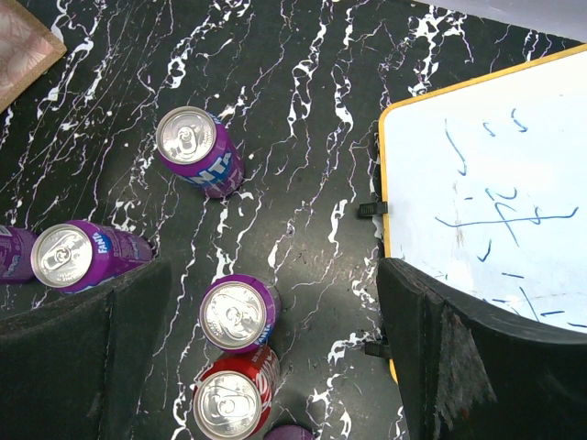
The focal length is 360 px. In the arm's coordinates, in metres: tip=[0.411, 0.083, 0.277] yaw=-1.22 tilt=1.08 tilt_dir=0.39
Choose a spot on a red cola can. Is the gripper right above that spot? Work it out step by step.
Red cola can: at (235, 390)
Spot straight below the gripper: (298, 283)
Gap right in the image: about -0.046 m
Gap up in the image: about -0.086 m
Image right, in the arm's axes = (cos(yaw), sin(yaw)) = (cos(-1.22), sin(-1.22)) = (0.344, -0.939)
Image up, in the arm's axes = (-sin(yaw), cos(yaw)) = (0.939, 0.344)
Move = gap right * image right + gap up * image up = -0.046 * (0.344, -0.939) + (-0.086) * (0.939, 0.344) = (-0.097, 0.014) m
Target = tip + move = (0.411, 0.083) + (-0.097, 0.014) = (0.314, 0.097) m
Distance to move = sqrt((-0.097)^2 + 0.014^2) = 0.098 m
Lined up (within 0.02 m)? 0.098 >= 0.02, so no
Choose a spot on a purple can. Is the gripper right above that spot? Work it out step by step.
Purple can: at (196, 148)
Spot straight below the gripper: (298, 283)
Gap right in the image: about -0.084 m
Gap up in the image: about 0.113 m
Image right, in the arm's axes = (cos(yaw), sin(yaw)) = (cos(-1.22), sin(-1.22)) = (0.344, -0.939)
Image up, in the arm's axes = (-sin(yaw), cos(yaw)) = (0.939, 0.344)
Move = gap right * image right + gap up * image up = -0.084 * (0.344, -0.939) + 0.113 * (0.939, 0.344) = (0.077, 0.118) m
Target = tip + move = (0.411, 0.083) + (0.077, 0.118) = (0.488, 0.201) m
Distance to move = sqrt(0.077^2 + 0.118^2) = 0.141 m
Lined up (within 0.02 m)? 0.141 >= 0.02, so no
